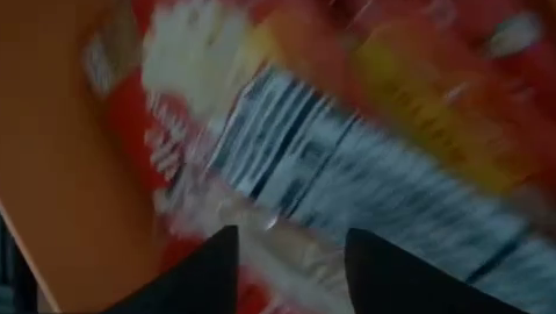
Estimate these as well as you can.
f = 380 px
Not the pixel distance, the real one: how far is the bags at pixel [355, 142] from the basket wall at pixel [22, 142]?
0.129 m.

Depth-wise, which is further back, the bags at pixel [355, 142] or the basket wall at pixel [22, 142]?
The basket wall.

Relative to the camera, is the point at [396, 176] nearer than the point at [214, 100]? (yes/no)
Yes.

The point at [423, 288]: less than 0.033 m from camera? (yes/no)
No.

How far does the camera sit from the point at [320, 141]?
0.124 m.

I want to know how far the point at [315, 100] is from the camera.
0.123 m.

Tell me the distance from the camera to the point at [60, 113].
0.160 m.

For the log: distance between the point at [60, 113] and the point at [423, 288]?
0.158 m.

